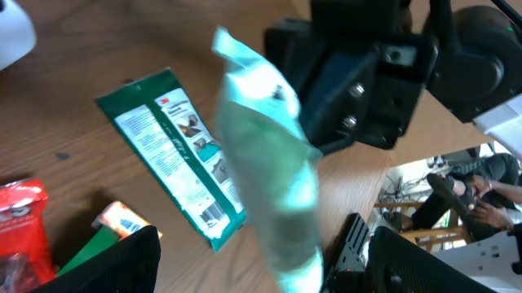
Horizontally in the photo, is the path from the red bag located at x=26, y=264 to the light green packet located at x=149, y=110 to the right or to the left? Right.
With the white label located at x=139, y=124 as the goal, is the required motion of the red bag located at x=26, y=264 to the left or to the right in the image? Right.
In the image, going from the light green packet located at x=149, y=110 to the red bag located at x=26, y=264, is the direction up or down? Down.
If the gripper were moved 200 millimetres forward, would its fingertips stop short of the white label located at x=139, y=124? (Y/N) Y.
